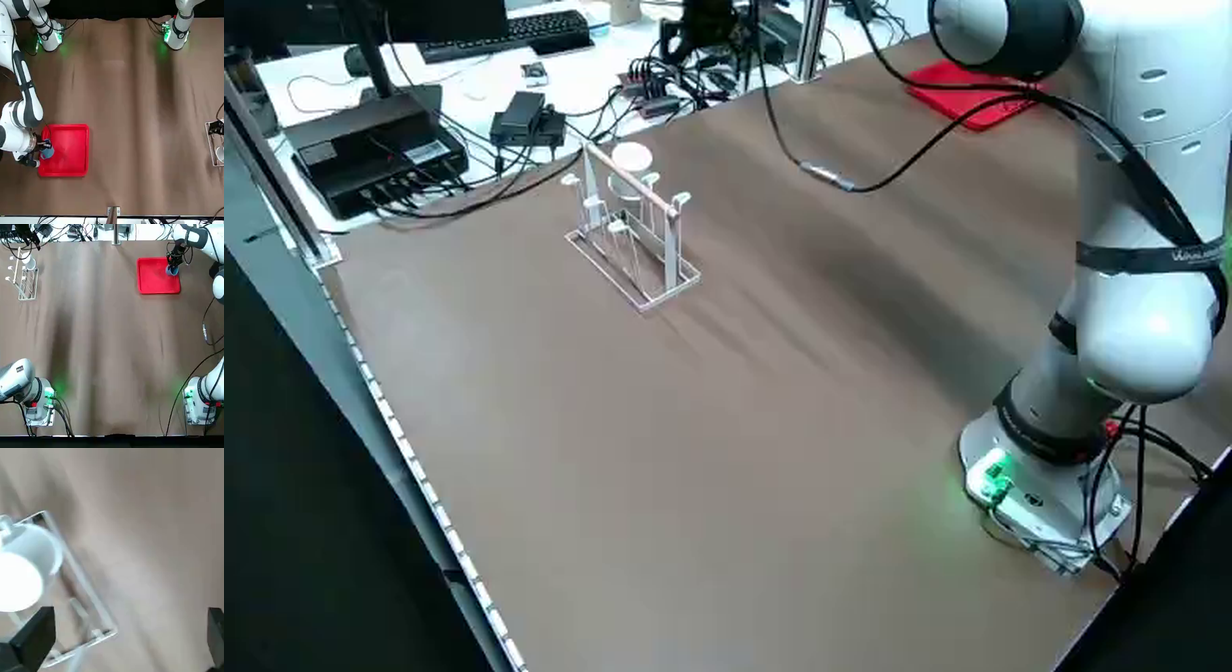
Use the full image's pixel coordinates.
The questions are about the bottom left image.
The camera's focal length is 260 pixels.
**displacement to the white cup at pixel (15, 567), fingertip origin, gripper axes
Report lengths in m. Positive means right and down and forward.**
-0.118, -0.001, 0.089

